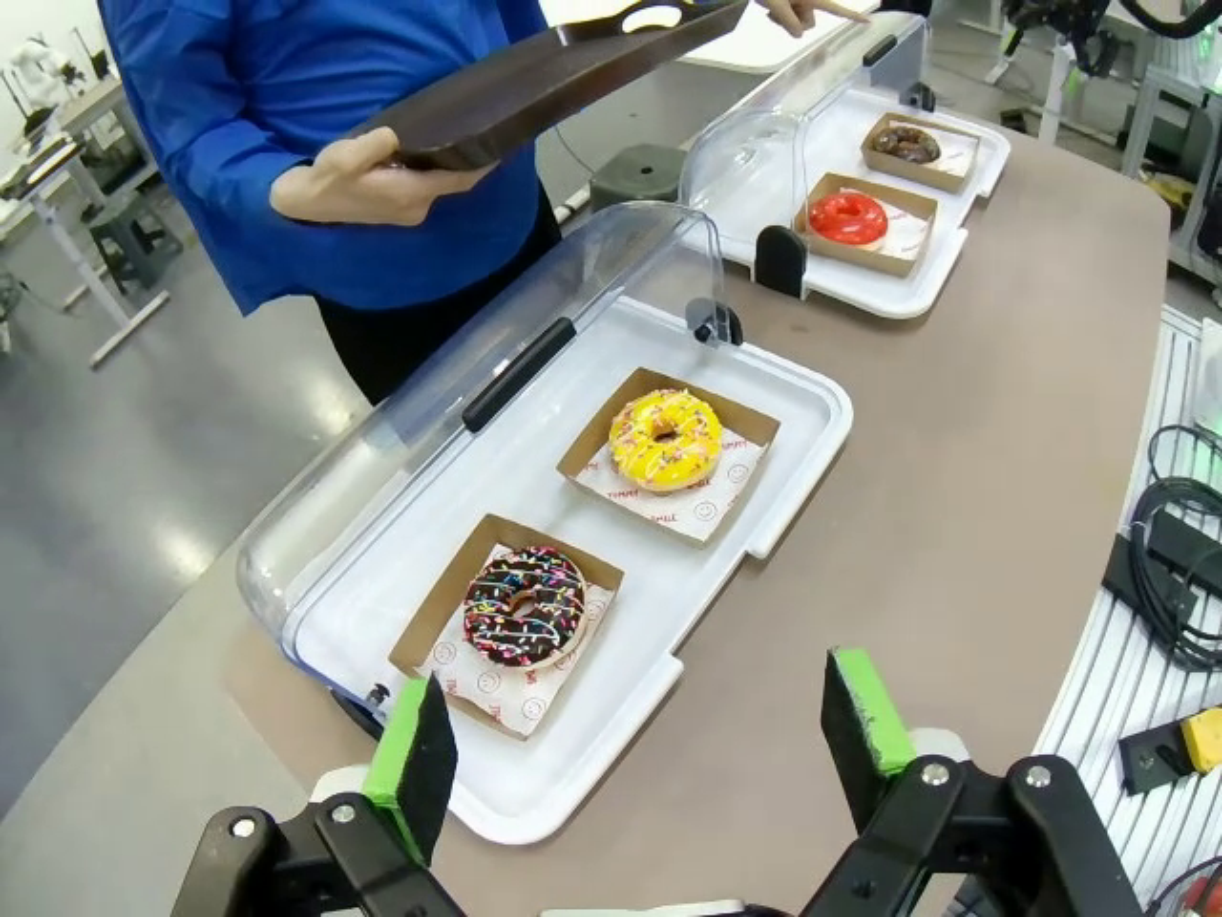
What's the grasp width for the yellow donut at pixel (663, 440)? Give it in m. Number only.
0.091
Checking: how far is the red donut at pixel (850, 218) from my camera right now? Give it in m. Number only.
0.683
